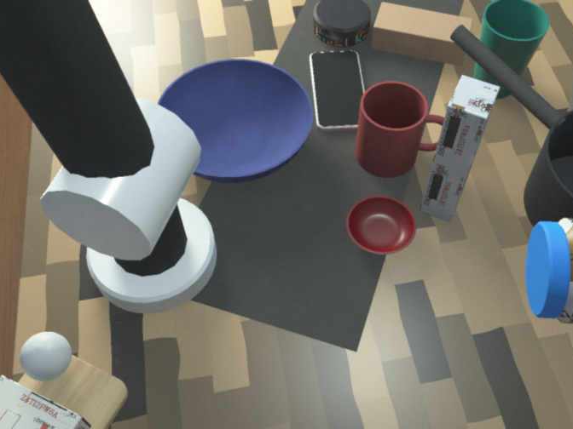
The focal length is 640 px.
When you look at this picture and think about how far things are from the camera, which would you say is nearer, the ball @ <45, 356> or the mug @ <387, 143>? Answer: the ball
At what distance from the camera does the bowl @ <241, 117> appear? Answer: 86.4 cm
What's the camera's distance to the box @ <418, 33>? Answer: 89.8 cm
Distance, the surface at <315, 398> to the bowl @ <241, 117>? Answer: 39.2 cm
